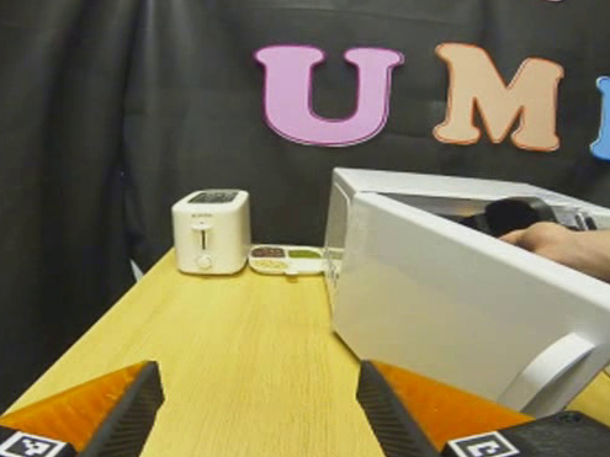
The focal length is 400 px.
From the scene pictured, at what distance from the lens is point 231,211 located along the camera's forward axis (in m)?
0.652

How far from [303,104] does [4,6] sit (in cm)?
61.2

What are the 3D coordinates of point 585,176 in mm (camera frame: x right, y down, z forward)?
(749, -149, 839)

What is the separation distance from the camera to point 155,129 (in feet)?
2.485

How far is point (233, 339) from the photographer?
499 millimetres

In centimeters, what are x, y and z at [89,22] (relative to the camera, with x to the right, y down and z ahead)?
(-39.9, -45.1, 57.2)

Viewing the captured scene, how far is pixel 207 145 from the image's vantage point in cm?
79.6

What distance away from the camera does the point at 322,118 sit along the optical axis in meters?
0.790

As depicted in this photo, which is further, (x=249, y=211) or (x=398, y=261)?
(x=249, y=211)

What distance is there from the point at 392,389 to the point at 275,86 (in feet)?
2.483

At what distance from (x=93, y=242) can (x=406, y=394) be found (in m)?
0.764

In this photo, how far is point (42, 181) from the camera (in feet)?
1.831

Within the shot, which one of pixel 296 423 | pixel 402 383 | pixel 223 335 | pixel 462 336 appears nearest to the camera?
pixel 402 383

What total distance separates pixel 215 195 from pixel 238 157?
0.107m

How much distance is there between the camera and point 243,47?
728 millimetres

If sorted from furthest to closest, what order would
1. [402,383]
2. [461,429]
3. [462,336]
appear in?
1. [462,336]
2. [402,383]
3. [461,429]

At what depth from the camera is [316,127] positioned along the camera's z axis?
0.795 metres

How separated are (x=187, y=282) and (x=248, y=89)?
17.98 inches

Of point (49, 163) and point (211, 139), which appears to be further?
point (211, 139)

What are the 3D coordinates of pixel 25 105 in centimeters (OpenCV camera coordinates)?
(-44.1, -22.7, 48.4)

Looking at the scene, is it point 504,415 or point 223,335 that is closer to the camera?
point 504,415

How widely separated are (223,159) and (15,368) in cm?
63.7

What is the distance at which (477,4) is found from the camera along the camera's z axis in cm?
70.9
